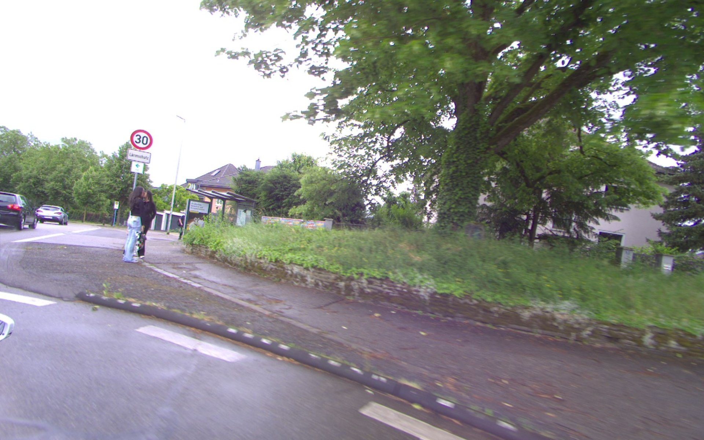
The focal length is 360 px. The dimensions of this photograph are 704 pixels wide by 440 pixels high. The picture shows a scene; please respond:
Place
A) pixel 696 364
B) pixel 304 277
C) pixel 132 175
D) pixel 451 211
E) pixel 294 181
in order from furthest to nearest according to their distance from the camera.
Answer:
pixel 132 175
pixel 294 181
pixel 451 211
pixel 304 277
pixel 696 364

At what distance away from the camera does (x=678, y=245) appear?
57.4ft

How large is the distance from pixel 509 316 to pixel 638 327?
6.10ft

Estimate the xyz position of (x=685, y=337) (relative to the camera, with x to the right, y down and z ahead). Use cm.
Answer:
(501, 156, 546)

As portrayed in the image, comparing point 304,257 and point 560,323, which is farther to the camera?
point 304,257

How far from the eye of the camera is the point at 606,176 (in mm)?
14099

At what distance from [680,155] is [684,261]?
14915 mm

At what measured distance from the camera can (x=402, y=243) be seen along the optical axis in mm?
8456

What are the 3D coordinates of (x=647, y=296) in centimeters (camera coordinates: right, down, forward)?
(508, 110, 625)

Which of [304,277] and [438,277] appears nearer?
[438,277]

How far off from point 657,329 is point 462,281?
2.92 metres

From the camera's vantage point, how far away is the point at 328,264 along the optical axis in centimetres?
731

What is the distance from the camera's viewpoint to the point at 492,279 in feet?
21.0

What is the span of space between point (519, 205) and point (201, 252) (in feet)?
37.8

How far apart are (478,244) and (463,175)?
8.26ft

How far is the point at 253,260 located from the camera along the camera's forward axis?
27.8ft

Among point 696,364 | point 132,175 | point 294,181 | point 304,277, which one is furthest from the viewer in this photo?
point 132,175

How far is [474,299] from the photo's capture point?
619 centimetres

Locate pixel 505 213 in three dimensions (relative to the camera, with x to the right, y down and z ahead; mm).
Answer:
(6700, -669, 15920)

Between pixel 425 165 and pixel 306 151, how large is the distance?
15902 millimetres

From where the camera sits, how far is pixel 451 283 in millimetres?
6614

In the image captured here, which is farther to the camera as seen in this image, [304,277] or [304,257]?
[304,257]

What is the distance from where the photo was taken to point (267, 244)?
8.89 metres
